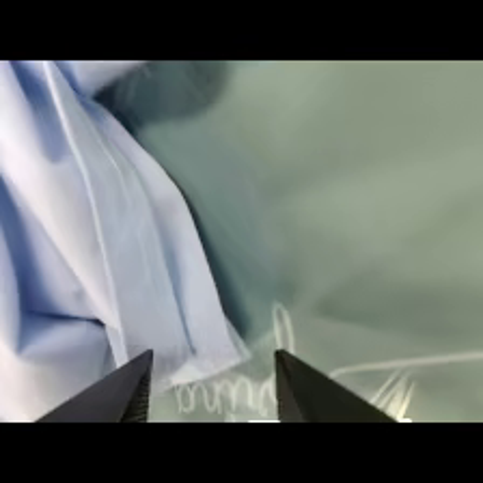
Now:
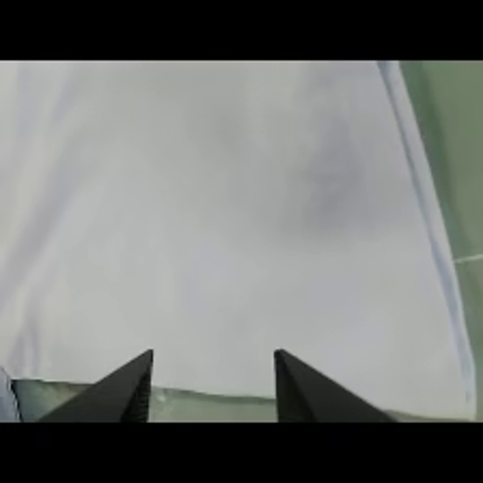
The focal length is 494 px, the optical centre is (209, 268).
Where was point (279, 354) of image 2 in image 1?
on the gripper
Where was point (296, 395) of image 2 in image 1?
on the gripper
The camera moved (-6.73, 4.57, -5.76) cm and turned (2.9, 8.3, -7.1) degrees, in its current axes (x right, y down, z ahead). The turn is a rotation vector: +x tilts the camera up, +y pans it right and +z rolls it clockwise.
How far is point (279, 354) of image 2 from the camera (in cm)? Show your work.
Match in image 1: it moves with the camera, so can't triangulate
Depth ≈ 19.1 cm
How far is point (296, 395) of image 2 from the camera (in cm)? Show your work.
Match in image 1: it moves with the camera, so can't triangulate
Depth ≈ 16.3 cm
